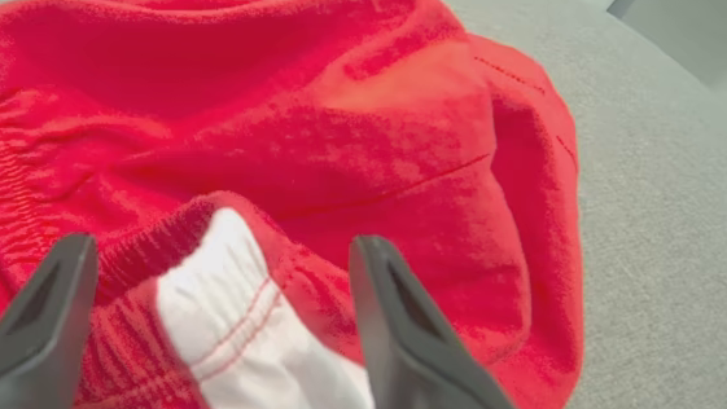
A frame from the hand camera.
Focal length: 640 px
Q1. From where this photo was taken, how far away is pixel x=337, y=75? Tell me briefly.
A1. Estimated at 16.4 cm.

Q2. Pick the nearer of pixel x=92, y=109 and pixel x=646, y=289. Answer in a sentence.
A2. The nearer one is pixel x=92, y=109.

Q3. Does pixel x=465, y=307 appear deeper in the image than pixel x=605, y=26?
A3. No.

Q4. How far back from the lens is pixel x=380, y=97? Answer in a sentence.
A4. Its depth is about 15.8 cm.

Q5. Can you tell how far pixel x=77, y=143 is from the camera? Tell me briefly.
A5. 16.0 cm.

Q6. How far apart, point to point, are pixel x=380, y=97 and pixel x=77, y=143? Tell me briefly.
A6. About 8.0 cm, straight-line.

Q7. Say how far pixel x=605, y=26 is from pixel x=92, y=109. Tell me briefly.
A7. Somewhere around 50.8 cm.

